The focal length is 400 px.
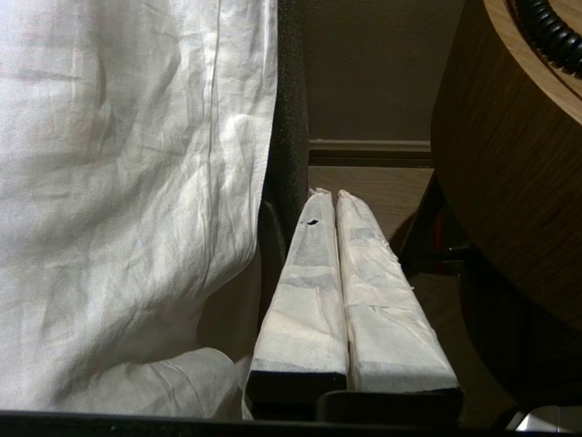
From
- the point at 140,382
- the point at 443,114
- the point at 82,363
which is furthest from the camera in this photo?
the point at 443,114

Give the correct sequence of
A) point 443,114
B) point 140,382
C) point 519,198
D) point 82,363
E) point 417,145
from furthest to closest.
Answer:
point 417,145
point 443,114
point 519,198
point 140,382
point 82,363

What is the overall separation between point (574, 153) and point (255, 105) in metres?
0.176

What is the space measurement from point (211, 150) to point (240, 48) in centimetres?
6.1

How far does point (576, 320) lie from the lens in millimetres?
277

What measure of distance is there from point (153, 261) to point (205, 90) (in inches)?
4.11

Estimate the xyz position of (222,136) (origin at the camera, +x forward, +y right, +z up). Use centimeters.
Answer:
(23.0, -4.0, 4.8)

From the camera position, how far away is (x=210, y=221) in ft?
0.685

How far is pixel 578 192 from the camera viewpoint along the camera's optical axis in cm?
21.0

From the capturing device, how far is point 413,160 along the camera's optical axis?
2.886ft

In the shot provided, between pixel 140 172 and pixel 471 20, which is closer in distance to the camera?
pixel 140 172

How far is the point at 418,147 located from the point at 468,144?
0.585 metres

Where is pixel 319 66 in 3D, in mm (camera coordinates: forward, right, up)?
(675, 50, 260)

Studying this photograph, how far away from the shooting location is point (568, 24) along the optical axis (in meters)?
0.224

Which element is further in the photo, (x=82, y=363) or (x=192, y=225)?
(x=192, y=225)

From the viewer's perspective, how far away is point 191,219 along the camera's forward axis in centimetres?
20.0

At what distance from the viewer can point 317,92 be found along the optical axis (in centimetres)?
73.2

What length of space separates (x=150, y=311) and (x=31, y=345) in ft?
0.154

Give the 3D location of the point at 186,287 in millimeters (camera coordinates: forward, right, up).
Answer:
(191, -50, -34)

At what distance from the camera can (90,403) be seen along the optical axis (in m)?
0.148

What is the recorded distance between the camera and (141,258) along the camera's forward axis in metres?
0.175

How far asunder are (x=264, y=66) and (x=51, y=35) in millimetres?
111

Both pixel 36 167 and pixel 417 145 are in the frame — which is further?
pixel 417 145
